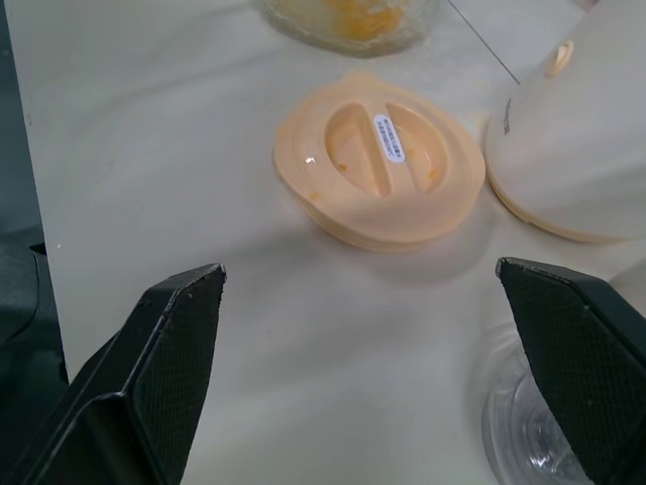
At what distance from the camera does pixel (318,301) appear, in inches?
About 8.5 in
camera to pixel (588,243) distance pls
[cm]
About 27.2 cm
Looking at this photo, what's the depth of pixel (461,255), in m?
About 0.248 m
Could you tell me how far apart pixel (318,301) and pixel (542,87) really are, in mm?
About 186 mm
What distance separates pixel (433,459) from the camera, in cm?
About 19.0 cm
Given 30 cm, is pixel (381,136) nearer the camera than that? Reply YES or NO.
YES
